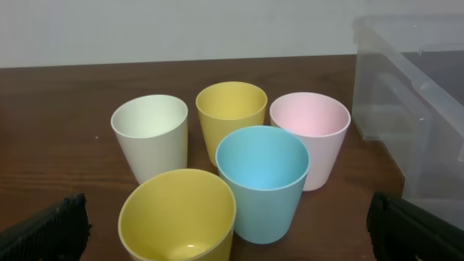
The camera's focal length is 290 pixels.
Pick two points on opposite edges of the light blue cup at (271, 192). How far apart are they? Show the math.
Actual size ≈ 9.9 cm
Edges: (253, 127), (284, 235)
Size in the image = √((284 − 253)² + (235 − 127)²) = 112 px
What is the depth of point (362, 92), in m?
0.339
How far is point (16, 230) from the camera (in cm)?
6.8
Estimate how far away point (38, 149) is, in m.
0.379
